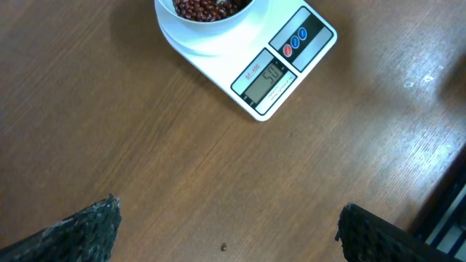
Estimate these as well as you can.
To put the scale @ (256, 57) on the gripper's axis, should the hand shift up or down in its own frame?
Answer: up
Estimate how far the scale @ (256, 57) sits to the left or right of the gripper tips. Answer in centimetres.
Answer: right 2.9 centimetres
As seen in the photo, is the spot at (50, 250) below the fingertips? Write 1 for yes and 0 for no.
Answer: 1
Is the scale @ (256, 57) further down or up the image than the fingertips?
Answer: up
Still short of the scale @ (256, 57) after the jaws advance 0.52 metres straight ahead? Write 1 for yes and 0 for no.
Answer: 0
